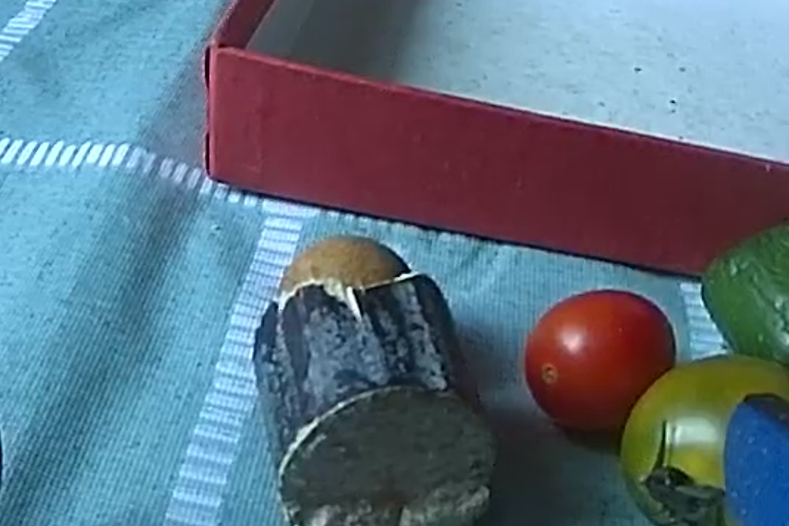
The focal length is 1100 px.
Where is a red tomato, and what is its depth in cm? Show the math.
Pixel: (596, 349)
Edge pixels: (546, 413), (643, 297)
Apparent span = sqrt((643 - 546)**2 + (413 - 297)**2) = 151 px
Physical span ~ 2.6 cm
Distance = focal length * physical span / apparent span = 1100 * 2.6 / 151 = 18.9 cm
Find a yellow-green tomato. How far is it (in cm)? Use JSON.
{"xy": [670, 450], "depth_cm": 15.8}
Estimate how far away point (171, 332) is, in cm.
19.8
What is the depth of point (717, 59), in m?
0.312
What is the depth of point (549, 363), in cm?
18.2
